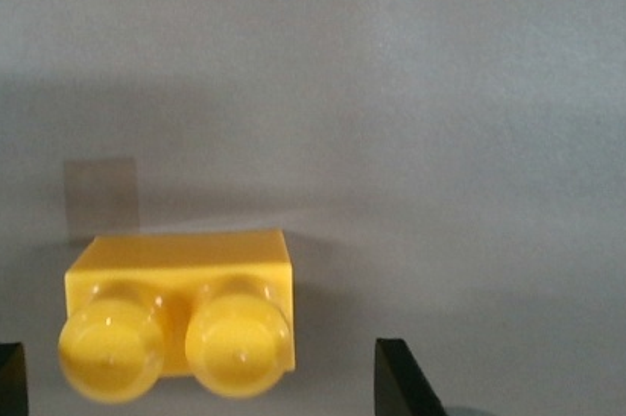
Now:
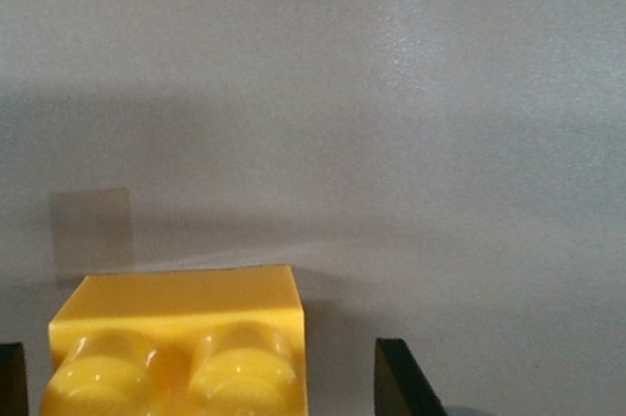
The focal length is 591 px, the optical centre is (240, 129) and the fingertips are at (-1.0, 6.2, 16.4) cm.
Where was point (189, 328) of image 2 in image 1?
[190, 279]
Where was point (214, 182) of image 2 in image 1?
[214, 153]
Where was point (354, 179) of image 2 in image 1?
[341, 152]
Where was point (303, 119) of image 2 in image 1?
[295, 96]
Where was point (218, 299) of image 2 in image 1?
[215, 256]
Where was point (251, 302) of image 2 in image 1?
[245, 259]
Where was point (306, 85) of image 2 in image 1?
[298, 65]
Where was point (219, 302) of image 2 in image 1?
[217, 258]
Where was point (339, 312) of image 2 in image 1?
[327, 273]
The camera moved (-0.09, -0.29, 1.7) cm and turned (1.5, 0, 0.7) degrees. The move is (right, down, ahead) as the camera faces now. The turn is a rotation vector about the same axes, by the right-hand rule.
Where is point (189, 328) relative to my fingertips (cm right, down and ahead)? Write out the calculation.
Same point in image 1: (190, 279)
Lens distortion: small
With the camera's turn undone = (190, 279) rotated by (-1.5, 0, -0.7) degrees = (192, 296)
Disparity in y = 296 − 328 = -32 px
Pixels from centre = 296 − 129 = 167 px
Depth = (focal length × move down − pixels from centre × move ahead) / disparity = (591 × (-0.29) − 167 × 1.7) / (-32) = (-171.39 − 283.9) / (-32) = -455.29 / (-32) = 14.2 cm
Right of the camera = (x − centre x) × depth / focal length = (189 − 240) × 14.2 / 591 = -1.2 cm
Down from the camera = (y − centre y) × depth / focal length = (328 − 129) × 14.2 / 591 = 4.8 cm
Offset = (right, down, depth) − fingertips = (-1.2, 4.8, 14.2) − (-1.0, 6.2, 16.4) = (-0.2, -1.4, -2.2) cm
Between the fingers? maybe
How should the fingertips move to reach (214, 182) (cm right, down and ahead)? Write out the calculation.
Same point in image 1: (214, 153)
Lens distortion: small
With the camera's turn undone = (214, 153) rotated by (-1.5, 0, -0.7) degrees = (214, 169)
Disparity in y = 169 − 182 = -13 px
Pixels from centre = 169 − 129 = 40 px
Depth = (focal length × move down − pixels from centre × move ahead) / disparity = (591 × (-0.29) − 40 × 1.7) / (-13) = (-171.39 − 68) / (-13) = -239.39 / (-13) = 18.4 cm
Right of the camera = (x − centre x) × depth / focal length = (214 − 240) × 18.4 / 591 = -0.8 cm
Down from the camera = (y − centre y) × depth / focal length = (182 − 129) × 18.4 / 591 = 1.7 cm
Offset = (right, down, depth) − fingertips = (-0.8, 1.7, 18.4) − (-1.0, 6.2, 16.4) = (0.2, -4.5, 2.0) cm
Between the fingers? no
